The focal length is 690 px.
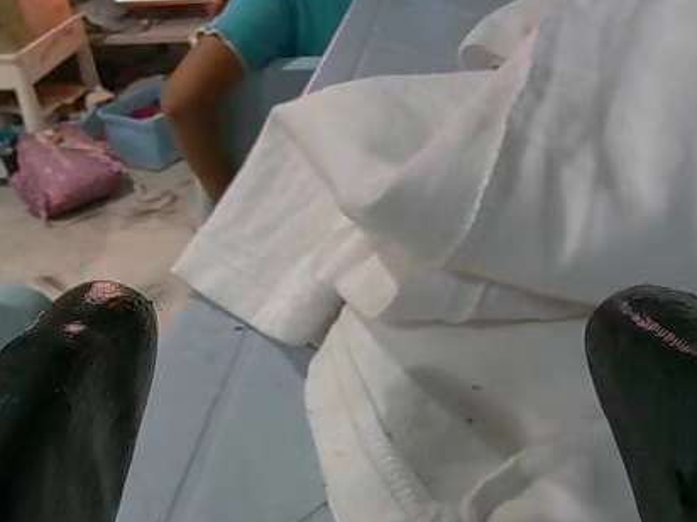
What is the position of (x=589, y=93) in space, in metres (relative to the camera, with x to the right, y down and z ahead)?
(0.063, -0.044, 0.183)

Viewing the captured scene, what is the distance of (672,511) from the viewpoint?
0.263 ft

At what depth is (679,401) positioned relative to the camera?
78mm

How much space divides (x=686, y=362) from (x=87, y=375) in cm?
6.7

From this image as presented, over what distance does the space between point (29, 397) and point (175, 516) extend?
0.419 feet

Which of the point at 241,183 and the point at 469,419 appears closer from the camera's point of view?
the point at 469,419

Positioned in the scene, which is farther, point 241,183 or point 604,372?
point 241,183

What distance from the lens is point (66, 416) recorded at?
69 mm

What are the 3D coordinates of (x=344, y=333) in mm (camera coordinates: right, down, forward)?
(-1, 21, 196)

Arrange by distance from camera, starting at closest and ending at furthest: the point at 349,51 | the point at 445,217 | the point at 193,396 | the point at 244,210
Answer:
the point at 445,217
the point at 193,396
the point at 244,210
the point at 349,51

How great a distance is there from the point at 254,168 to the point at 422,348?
13.0 cm

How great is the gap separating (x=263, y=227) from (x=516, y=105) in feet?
0.41

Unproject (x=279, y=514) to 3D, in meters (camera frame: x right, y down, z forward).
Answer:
(-0.018, 0.068, 0.180)

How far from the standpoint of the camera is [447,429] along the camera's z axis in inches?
6.79

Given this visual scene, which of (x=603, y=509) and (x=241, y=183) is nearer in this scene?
(x=603, y=509)

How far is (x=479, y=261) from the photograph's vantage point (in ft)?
0.50

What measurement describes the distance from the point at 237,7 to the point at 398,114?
0.77 meters

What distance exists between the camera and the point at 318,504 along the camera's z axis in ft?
0.60

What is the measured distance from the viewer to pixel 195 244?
27.3 cm

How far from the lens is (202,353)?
238 mm

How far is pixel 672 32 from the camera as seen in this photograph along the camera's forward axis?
0.20 m

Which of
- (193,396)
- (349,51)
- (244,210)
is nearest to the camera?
(193,396)

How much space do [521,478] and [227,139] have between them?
0.81 meters
